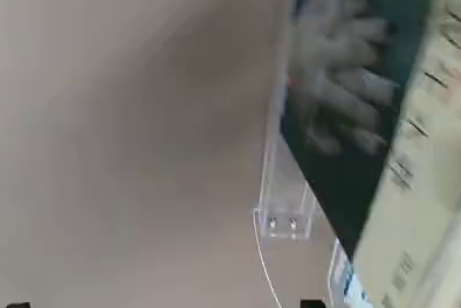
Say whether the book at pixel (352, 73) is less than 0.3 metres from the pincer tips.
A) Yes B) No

A

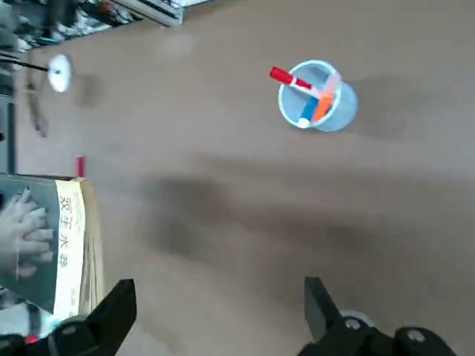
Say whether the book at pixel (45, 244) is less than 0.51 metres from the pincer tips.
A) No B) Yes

B

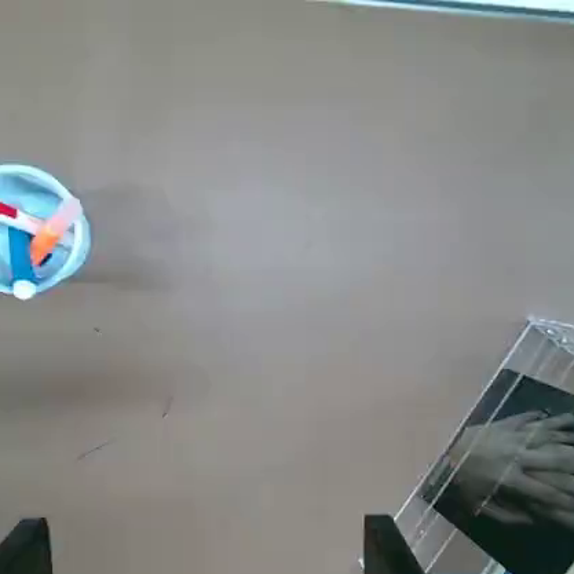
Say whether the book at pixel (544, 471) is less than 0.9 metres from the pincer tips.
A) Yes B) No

A

